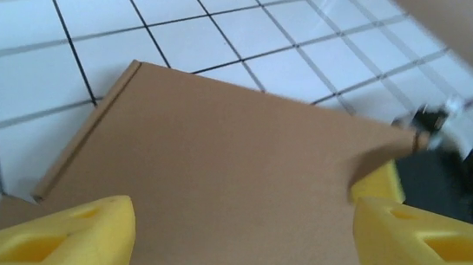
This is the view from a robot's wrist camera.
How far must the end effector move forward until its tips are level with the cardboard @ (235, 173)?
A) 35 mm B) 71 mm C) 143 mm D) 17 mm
C) 143 mm
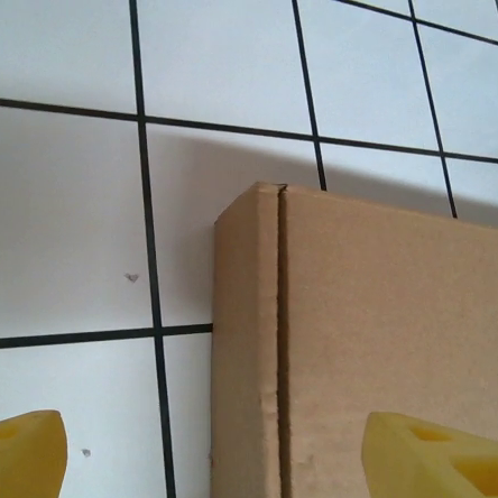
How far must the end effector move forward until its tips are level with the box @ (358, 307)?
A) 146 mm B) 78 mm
B) 78 mm
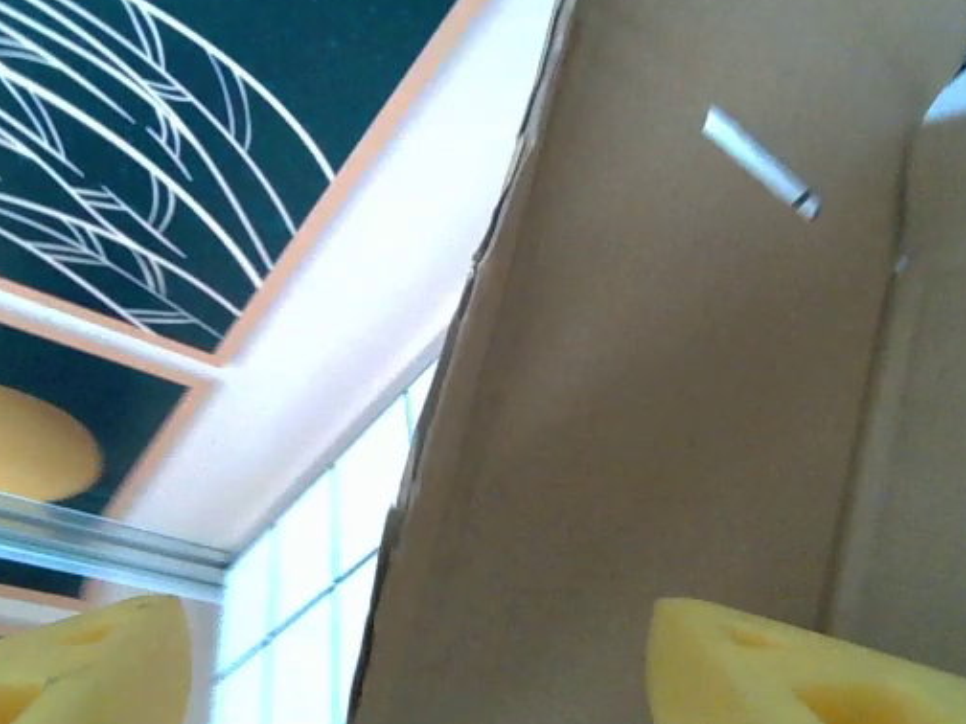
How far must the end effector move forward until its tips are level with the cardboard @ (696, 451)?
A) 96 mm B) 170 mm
A) 96 mm
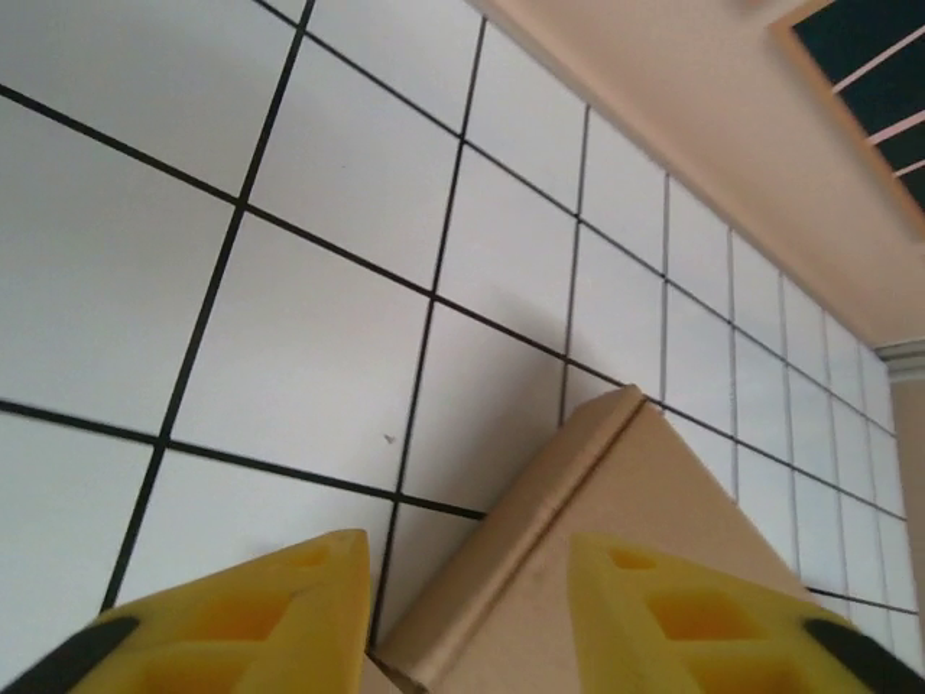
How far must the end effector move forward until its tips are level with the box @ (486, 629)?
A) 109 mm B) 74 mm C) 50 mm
B) 74 mm
